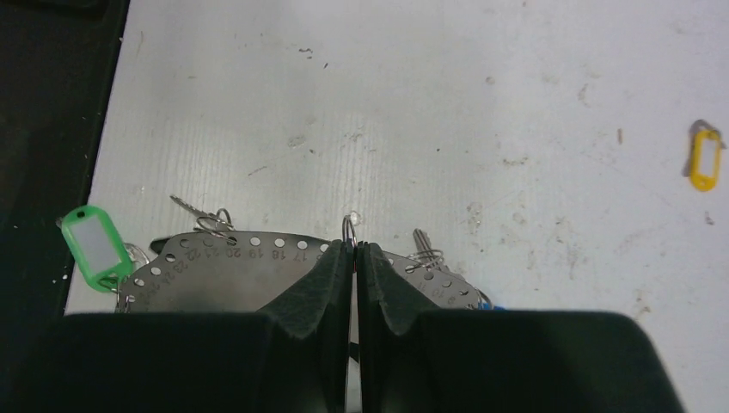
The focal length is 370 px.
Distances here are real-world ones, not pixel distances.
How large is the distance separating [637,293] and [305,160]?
0.795 ft

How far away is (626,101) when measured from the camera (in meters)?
0.28

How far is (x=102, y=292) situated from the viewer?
0.629 feet

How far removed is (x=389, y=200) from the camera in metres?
0.23

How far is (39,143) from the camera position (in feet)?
0.65

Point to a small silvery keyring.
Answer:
(348, 228)

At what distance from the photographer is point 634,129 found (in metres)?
0.28

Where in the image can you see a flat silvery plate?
[223, 275]

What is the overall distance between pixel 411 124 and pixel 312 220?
91 millimetres

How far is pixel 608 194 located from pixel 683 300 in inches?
3.56

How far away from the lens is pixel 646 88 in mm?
291

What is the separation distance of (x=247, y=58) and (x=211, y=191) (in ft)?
0.29

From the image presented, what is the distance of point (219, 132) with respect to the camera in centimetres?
22.0

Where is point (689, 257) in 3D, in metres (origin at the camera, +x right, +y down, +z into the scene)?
(0.239, 0.038, 0.268)

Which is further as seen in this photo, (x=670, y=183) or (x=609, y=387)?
(x=670, y=183)

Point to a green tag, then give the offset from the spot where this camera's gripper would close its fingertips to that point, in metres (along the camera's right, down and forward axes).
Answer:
[90,245], offset (-0.139, 0.003, 0.044)

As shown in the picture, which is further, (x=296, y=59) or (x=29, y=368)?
(x=296, y=59)

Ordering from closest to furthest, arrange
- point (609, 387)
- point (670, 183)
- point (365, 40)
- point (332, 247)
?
point (609, 387) < point (332, 247) < point (365, 40) < point (670, 183)

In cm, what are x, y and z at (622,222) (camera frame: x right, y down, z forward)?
(18.6, 1.2, 26.3)

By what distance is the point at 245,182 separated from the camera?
21.8 cm
